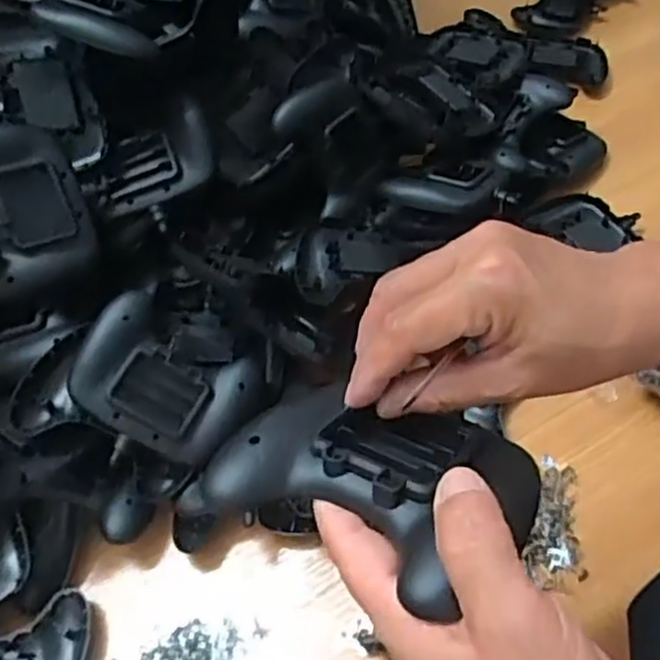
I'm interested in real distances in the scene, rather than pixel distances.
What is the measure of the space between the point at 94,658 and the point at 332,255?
333 mm

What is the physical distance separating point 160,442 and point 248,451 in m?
0.25

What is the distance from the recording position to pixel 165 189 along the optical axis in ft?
1.94

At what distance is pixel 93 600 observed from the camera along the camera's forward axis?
1.851 ft

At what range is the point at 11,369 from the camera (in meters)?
0.57

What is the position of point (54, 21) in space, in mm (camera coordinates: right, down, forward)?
(-184, -212, 529)

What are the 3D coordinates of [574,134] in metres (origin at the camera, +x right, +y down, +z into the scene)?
(0.259, -0.207, 0.739)

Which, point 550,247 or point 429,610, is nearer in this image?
point 429,610

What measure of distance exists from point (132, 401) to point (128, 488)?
66 millimetres

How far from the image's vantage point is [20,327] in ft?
1.88

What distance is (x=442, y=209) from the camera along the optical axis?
603mm

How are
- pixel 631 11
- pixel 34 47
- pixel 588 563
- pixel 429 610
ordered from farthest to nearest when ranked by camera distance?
pixel 631 11, pixel 34 47, pixel 588 563, pixel 429 610

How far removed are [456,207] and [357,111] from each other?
122 millimetres

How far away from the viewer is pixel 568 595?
0.50 meters

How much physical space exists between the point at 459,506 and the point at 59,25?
45.1 cm

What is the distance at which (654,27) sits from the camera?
2.862 feet

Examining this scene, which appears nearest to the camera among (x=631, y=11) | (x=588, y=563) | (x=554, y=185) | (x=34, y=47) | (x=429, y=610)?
(x=429, y=610)

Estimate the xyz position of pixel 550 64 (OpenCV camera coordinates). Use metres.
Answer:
(0.258, -0.310, 0.818)

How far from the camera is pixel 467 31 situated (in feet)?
2.55

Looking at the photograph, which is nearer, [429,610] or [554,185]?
[429,610]

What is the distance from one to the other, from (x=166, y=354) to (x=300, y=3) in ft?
1.06

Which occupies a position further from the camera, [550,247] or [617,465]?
[617,465]

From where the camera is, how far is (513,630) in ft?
0.71
